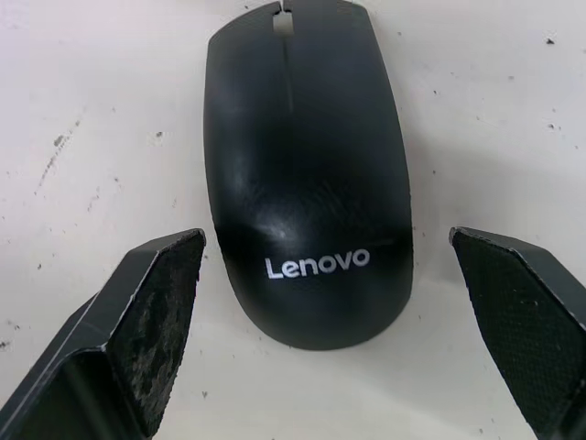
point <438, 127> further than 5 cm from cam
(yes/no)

Yes

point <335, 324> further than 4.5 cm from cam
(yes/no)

Yes

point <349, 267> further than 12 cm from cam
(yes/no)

No

